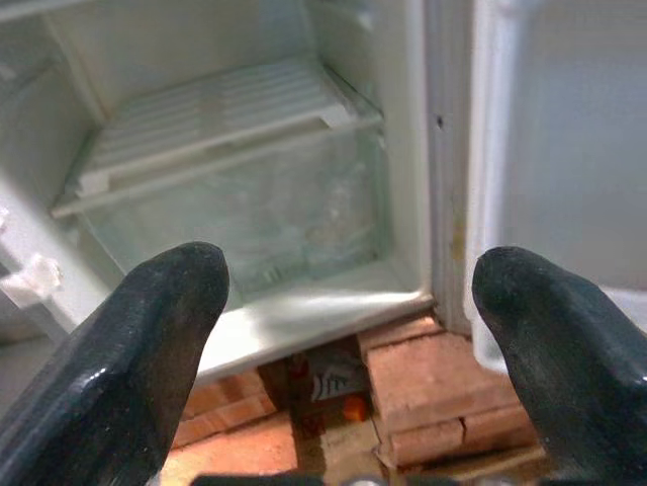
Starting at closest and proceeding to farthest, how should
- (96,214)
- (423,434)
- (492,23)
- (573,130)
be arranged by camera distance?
(492,23) → (573,130) → (96,214) → (423,434)

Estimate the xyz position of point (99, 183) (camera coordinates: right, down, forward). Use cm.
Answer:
(-24.2, -6.1, 43.9)

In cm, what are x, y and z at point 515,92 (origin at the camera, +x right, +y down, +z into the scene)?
(11.5, -9.0, 24.8)

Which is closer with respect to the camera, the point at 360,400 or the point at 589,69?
the point at 589,69

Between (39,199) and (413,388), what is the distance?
1.556 ft

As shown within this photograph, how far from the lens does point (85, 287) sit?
18.25 inches

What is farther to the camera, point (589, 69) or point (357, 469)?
point (357, 469)

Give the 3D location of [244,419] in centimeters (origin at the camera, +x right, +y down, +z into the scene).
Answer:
(-12.7, 27.9, 64.0)

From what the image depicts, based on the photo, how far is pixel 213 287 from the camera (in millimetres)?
96

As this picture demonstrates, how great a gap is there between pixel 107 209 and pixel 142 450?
0.443 m

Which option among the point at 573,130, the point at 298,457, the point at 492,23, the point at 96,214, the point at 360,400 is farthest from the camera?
the point at 360,400

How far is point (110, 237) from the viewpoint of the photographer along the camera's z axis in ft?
1.543

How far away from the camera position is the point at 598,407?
61 millimetres

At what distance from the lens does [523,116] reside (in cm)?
26.0

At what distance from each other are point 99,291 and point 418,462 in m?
0.477

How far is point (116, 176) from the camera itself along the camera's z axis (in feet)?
1.440

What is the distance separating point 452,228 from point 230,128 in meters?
0.264

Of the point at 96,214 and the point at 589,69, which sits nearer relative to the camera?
the point at 589,69

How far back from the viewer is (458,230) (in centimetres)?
40.2

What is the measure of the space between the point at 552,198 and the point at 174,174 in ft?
1.205

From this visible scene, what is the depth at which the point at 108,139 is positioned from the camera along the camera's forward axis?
0.504 metres

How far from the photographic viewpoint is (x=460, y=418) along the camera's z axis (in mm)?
534

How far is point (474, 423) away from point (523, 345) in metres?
0.527
